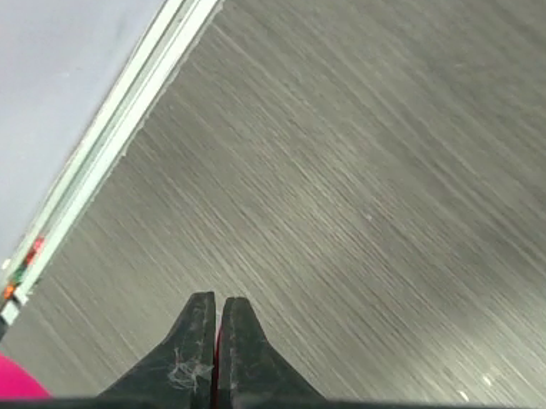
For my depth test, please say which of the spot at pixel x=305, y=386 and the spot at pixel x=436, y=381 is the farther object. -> spot at pixel x=436, y=381
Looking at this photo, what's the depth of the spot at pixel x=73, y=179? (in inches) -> 16.3
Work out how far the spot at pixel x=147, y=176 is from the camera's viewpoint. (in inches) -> 14.3
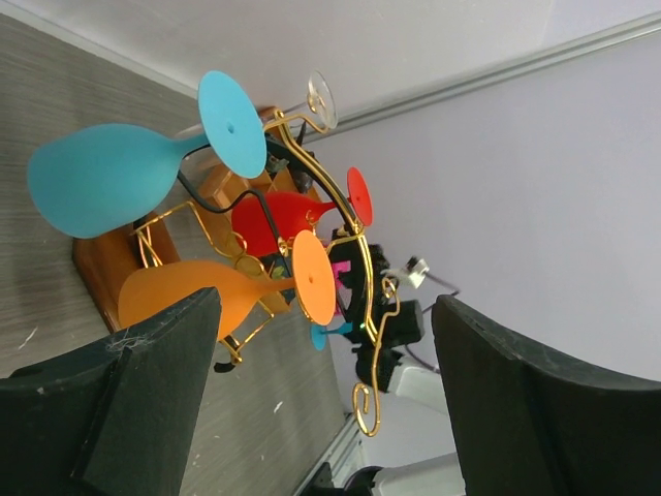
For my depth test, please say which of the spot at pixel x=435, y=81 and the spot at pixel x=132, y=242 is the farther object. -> spot at pixel x=435, y=81
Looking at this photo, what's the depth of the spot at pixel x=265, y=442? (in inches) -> 26.5
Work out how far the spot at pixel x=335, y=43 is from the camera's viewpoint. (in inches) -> 25.7
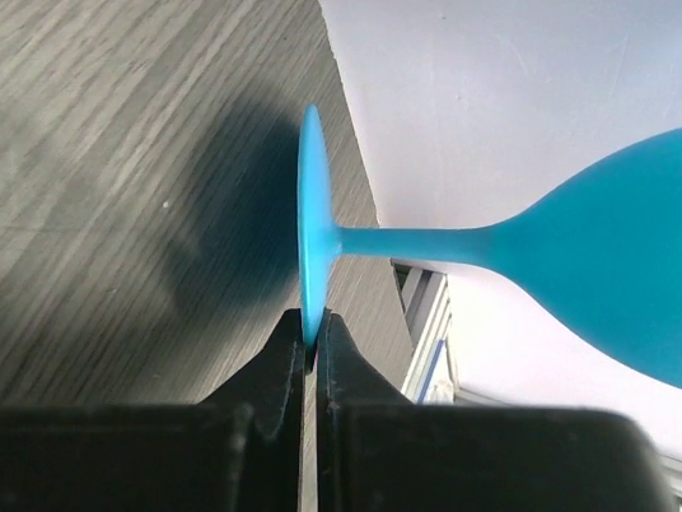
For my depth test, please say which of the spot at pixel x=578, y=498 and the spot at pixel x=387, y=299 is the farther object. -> spot at pixel x=387, y=299
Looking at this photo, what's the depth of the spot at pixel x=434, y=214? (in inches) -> 13.3
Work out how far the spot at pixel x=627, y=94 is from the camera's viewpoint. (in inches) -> 8.4
